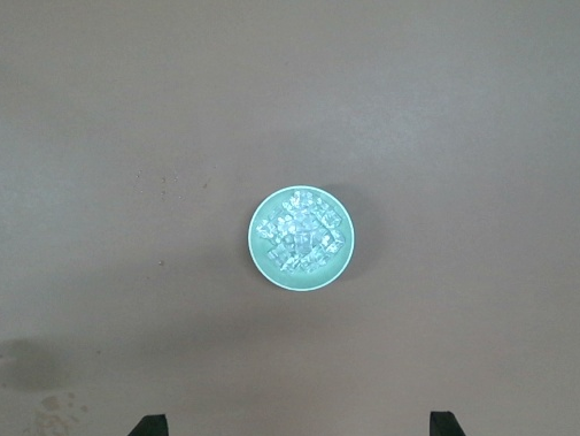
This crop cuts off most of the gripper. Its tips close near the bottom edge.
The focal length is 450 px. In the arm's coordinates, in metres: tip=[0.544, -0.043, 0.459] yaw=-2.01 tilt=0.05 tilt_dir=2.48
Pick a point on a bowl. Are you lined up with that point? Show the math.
Bowl: pixel (299, 280)
Going straight down, the gripper lands at: (320, 251)
Offset right in the picture ≈ -0.029 m
Offset up in the picture ≈ -0.037 m
Picture right, in the arm's axes = (cos(yaw), sin(yaw)) = (cos(-2.01), sin(-2.01)) = (-0.425, -0.905)
Picture up, in the arm's axes = (-sin(yaw), cos(yaw)) = (0.905, -0.425)
Move = offset right · picture right + offset up · picture up = -0.029 · (-0.425, -0.905) + (-0.037) · (0.905, -0.425) = (-0.021, 0.042) m
Target = tip + move = (0.544, -0.043) + (-0.021, 0.042) = (0.523, -0.001) m
Length of the move = √((-0.021)² + 0.042²) = 0.047 m
Lined up (within 0.02 m)? 0.047 ≥ 0.02, so no
